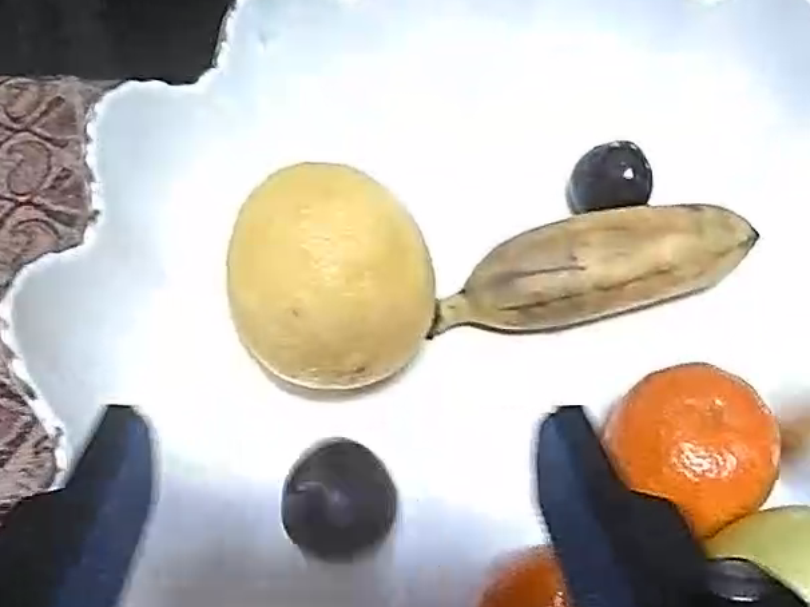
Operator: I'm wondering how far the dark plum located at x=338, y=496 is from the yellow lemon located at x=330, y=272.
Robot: About 5.3 centimetres.
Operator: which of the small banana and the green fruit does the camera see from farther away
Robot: The small banana.
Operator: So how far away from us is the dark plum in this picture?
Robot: About 18.5 centimetres.
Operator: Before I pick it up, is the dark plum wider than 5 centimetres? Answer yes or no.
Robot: No.
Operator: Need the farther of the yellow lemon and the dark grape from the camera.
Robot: The dark grape.
